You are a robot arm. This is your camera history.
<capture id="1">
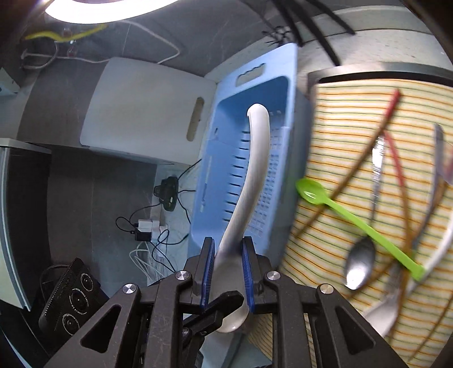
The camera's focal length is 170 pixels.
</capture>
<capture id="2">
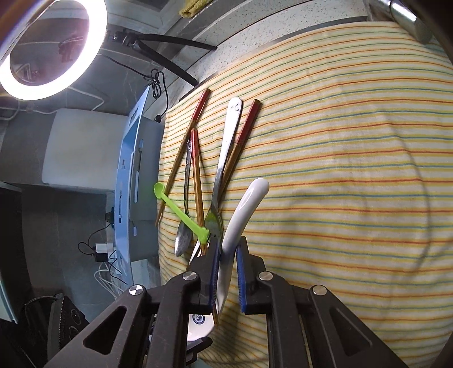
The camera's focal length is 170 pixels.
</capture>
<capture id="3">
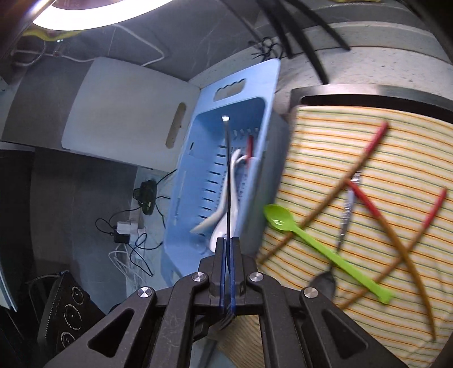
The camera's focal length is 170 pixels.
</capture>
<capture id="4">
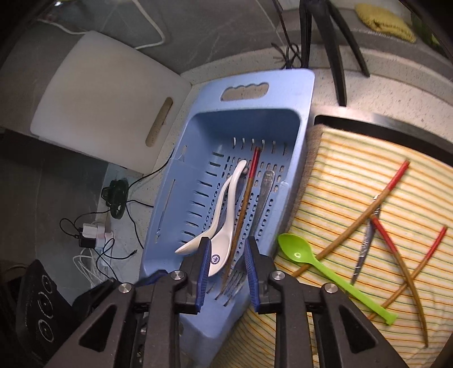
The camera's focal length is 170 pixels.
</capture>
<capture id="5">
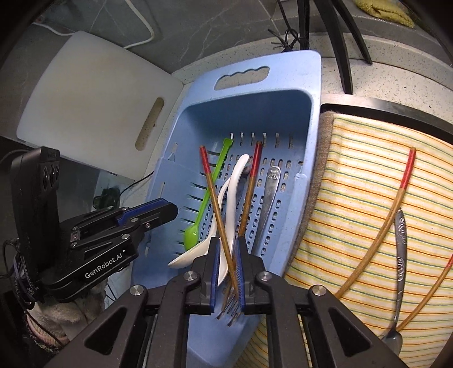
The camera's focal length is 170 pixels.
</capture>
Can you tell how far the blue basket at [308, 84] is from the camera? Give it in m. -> 0.113 m
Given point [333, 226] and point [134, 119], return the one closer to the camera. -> point [333, 226]
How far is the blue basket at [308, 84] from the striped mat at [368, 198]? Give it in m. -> 0.109 m
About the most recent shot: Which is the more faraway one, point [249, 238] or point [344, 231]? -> point [249, 238]
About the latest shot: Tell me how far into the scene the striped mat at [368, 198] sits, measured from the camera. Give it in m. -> 0.115 m
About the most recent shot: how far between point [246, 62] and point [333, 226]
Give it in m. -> 0.204 m
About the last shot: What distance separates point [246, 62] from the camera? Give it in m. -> 0.166 m
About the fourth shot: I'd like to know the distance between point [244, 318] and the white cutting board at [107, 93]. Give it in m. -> 0.496 m
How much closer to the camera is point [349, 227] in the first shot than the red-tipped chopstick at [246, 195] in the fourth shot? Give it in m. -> 0.096 m
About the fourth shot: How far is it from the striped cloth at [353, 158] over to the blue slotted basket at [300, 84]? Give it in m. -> 0.099 m
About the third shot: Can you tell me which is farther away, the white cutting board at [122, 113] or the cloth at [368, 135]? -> the white cutting board
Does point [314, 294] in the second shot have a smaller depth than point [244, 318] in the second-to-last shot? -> yep
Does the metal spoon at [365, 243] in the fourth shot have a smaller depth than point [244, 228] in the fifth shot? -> yep
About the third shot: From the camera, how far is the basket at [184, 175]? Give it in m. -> 0.309 m
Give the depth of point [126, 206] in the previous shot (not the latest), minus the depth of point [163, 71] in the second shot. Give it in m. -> 0.121 m
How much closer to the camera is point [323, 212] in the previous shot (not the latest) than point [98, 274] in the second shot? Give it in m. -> 0.473 m
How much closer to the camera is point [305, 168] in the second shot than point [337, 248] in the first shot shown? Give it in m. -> 0.039 m
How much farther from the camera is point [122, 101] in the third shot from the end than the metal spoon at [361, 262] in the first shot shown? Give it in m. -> 0.232 m
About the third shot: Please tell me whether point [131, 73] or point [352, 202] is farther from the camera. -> point [131, 73]
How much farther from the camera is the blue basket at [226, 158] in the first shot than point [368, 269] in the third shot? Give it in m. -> 0.214 m
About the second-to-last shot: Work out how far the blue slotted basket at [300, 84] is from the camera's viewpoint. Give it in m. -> 0.149 m
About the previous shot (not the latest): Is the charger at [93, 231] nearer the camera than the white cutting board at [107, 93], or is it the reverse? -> the white cutting board
